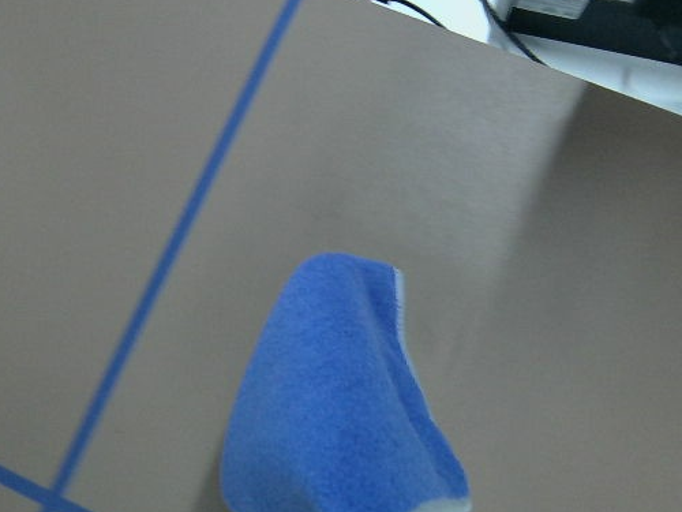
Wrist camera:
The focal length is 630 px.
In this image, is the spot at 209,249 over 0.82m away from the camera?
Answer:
no
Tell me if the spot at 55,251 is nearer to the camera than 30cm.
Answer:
no
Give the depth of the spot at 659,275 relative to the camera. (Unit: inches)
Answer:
about 16.7in
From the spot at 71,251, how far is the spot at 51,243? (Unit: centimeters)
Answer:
about 1.6cm
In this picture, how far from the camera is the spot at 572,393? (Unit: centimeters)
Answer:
about 41.0cm
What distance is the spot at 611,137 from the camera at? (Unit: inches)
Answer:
about 17.5in
